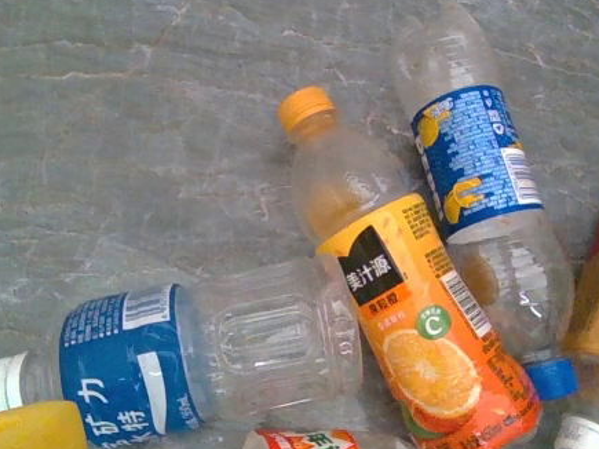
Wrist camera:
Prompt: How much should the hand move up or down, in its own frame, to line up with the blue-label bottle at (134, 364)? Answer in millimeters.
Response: down by 71 millimeters

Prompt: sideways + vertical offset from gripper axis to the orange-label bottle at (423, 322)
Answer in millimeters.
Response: right by 35 millimeters; down by 83 millimeters

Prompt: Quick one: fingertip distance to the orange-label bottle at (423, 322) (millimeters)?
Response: ~163 millimeters

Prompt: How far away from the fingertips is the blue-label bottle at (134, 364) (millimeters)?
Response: ~143 millimeters

